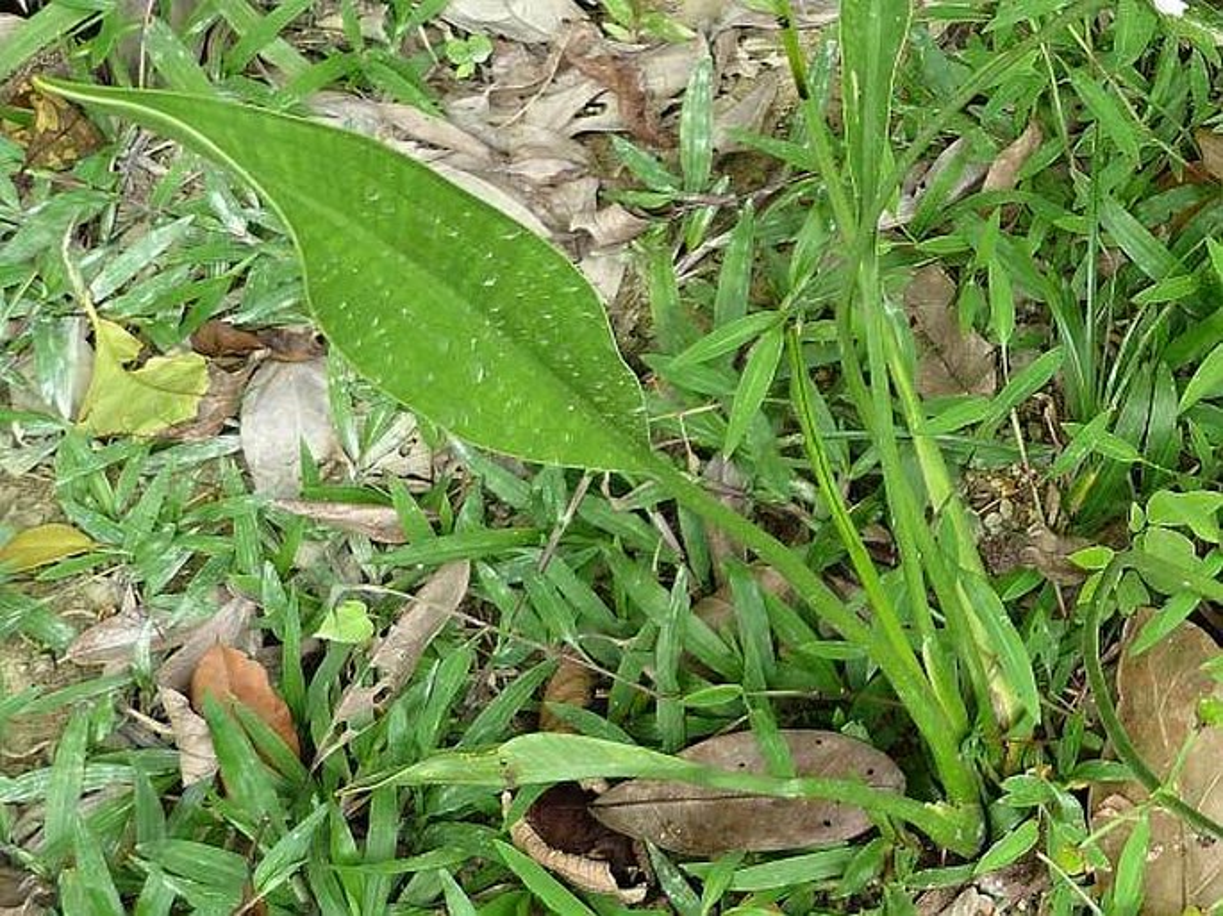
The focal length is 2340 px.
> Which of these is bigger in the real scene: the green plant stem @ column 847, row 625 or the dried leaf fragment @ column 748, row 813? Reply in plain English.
Of the green plant stem @ column 847, row 625 and the dried leaf fragment @ column 748, row 813, the one you would call bigger is the green plant stem.
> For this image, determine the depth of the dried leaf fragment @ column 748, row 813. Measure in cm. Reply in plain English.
The scene depth at the dried leaf fragment @ column 748, row 813 is 82.5 cm.
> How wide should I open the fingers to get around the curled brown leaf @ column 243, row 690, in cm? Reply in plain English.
From the image, the width of the curled brown leaf @ column 243, row 690 is estimated at 2.9 cm.
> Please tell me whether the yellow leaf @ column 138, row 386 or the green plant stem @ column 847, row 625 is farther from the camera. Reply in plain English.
Between the yellow leaf @ column 138, row 386 and the green plant stem @ column 847, row 625, the object deeper in the scene is the yellow leaf.
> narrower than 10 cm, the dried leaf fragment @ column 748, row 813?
yes
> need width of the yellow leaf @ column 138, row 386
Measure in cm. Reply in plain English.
Measured across, the yellow leaf @ column 138, row 386 comes to 4.4 cm.
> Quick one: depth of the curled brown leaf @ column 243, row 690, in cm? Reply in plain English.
The camera's distance to the curled brown leaf @ column 243, row 690 comes out to 87.4 cm.
